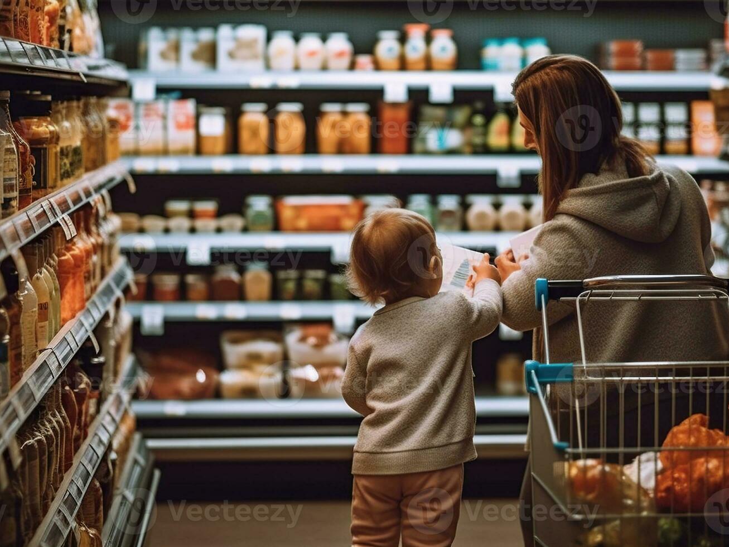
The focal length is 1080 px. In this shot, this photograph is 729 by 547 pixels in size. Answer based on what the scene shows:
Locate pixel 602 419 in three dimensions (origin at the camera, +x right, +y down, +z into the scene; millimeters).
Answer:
(422, 258, 1908)

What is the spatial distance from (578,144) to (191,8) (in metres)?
2.69

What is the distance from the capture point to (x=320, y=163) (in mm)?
4203

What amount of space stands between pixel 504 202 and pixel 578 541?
9.00 ft

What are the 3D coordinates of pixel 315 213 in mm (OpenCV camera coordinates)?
(-196, -239, 4336)

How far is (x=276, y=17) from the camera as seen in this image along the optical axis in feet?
15.0

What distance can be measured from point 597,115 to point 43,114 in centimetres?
128

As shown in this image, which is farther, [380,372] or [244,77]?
[244,77]

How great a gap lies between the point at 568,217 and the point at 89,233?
1.58 metres

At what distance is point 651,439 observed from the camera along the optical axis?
7.37ft

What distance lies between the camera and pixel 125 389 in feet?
12.3

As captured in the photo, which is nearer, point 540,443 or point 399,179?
point 540,443

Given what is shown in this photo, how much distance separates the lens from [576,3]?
4.51 m

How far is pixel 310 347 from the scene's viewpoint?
4.38m

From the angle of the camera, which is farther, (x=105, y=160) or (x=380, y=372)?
(x=105, y=160)

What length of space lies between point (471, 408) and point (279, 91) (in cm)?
265

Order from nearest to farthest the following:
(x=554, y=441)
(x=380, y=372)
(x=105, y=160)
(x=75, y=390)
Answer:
(x=554, y=441) → (x=380, y=372) → (x=75, y=390) → (x=105, y=160)

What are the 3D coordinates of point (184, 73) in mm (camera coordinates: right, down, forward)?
(-693, -767, 4196)

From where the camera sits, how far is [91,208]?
10.6 ft

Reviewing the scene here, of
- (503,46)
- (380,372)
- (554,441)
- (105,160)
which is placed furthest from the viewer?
(503,46)

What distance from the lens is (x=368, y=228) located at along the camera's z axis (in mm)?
2249

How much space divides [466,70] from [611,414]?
2625mm

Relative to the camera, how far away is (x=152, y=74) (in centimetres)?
420
